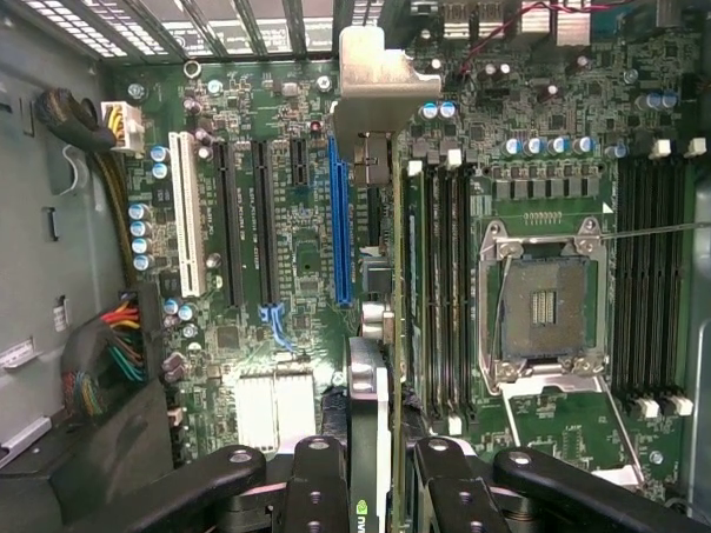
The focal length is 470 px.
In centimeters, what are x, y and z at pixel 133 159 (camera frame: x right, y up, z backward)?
(-12.0, 5.8, -24.7)

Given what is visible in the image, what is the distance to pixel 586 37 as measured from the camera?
0.226 m

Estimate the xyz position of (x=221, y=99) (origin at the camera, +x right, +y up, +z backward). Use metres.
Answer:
(-0.072, 0.090, -0.247)

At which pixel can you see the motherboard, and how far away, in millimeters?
[291,262], 260 millimeters

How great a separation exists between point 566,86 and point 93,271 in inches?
10.59

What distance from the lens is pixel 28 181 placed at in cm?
18.0

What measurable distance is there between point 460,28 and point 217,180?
5.87 inches

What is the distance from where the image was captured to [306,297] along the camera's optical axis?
0.263m

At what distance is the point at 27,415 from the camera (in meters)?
0.170

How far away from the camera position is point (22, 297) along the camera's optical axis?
0.173 m

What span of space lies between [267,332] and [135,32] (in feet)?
0.530

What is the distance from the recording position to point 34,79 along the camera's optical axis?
0.608 feet

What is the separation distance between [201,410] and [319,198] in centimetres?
14.0

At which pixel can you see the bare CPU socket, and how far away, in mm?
[543, 298], 270 mm

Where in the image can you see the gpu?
(372, 404)

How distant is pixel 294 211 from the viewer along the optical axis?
0.256 m

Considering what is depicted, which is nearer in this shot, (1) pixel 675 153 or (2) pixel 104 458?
(2) pixel 104 458

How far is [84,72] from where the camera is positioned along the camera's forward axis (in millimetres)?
223

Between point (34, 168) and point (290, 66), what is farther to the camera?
point (290, 66)

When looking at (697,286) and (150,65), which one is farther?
(697,286)
